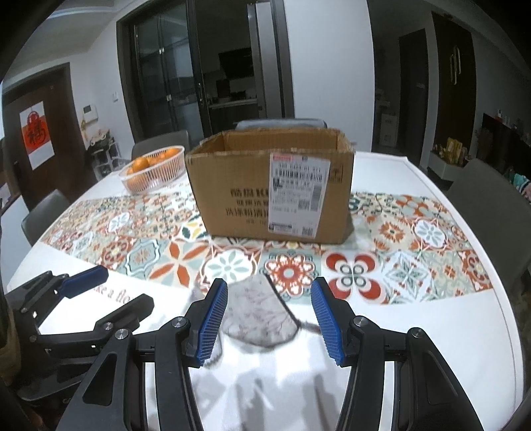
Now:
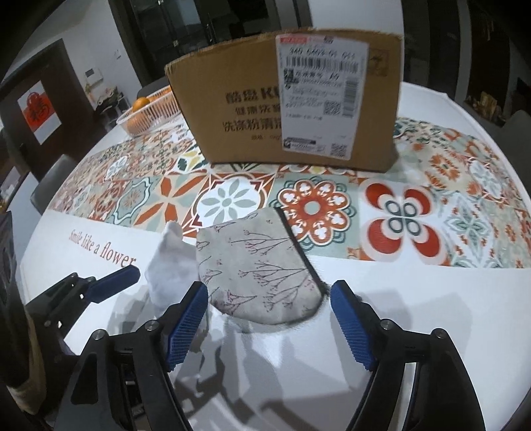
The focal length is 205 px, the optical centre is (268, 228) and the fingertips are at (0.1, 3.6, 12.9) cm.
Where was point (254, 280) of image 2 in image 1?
[254, 319]
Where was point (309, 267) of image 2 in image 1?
[288, 311]
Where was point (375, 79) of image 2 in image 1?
[334, 184]
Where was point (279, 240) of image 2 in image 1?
[268, 295]
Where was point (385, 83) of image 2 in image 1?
[340, 187]
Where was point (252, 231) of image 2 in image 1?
[250, 289]
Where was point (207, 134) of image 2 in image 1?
[213, 215]
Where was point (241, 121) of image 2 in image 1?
[239, 209]
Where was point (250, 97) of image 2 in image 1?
[248, 193]
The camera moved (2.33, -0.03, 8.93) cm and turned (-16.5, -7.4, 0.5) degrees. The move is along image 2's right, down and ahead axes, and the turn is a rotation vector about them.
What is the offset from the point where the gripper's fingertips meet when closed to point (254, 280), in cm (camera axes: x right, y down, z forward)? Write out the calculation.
Same point in image 1: (254, 319)
Lens distortion: small
Without the rotation = (254, 319) rotated by (16.5, 7.4, -0.5) degrees = (281, 255)
Disparity in x = 281 − 254 = 27 px
Pixels from centre = 281 − 268 = 13 px
Depth = (focal length × move right − pixels from centre × move ahead) / disparity = (205 × 2.33 − 13 × 8.93) / 27 = (477.65 − 116.09) / 27 = 361.56 / 27 = 13.4 cm
Right of the camera = (x − centre x) × depth / focal length = (254 − 268) × 13.4 / 205 = -0.9 cm
Down from the camera = (y − centre y) × depth / focal length = (280 − 228) × 13.4 / 205 = 3.4 cm
Offset = (right, down, depth) − fingertips = (-0.9, 3.4, 13.4) − (0.1, 3.6, 12.9) = (-1.0, -0.2, 0.5) cm
Would closing now pinch that exact spot? maybe
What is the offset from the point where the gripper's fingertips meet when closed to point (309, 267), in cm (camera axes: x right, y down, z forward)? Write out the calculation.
Same point in image 1: (288, 311)
Lens distortion: too large to triangulate
Estimated depth ≈ 14.7 cm
Right of the camera = (x − centre x) × depth / focal length = (309 − 268) × 14.7 / 205 = 2.9 cm
Down from the camera = (y − centre y) × depth / focal length = (267 − 228) × 14.7 / 205 = 2.8 cm
Offset = (right, down, depth) − fingertips = (2.9, 2.8, 14.7) − (0.1, 3.6, 12.9) = (2.8, -0.8, 1.8) cm
Would closing now pinch that exact spot? no
